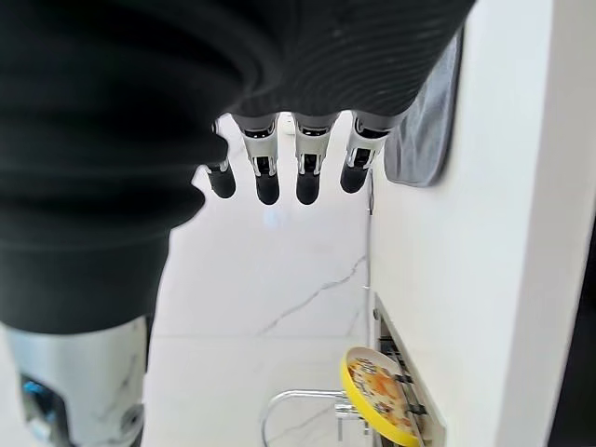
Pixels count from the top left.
> In this picture, how far from the camera is point [462, 402]? In inches, please.
The depth is 10.4 inches.
> In this picture, how far from the camera is point [385, 291]? In inches, please.
The depth is 23.5 inches.
> In this picture, how far from the camera is point [559, 37]? In inches, please.
The depth is 6.6 inches.
> In this picture, how far from the camera is point [409, 203]? In inches, please.
The depth is 16.6 inches.
> In this picture, how far from the camera is point [412, 66]? In inches, please.
The depth is 2.8 inches.
> In this picture, how far from the camera is point [413, 389]? In inches, please.
The depth is 16.4 inches.
> How far away does point [552, 239] sit from the point where this was shot? In inches, please.
Close to 7.5 inches.
> Measure how far point [413, 389] and point [552, 239] are from each other. In inches, please.
Approximately 12.3 inches.
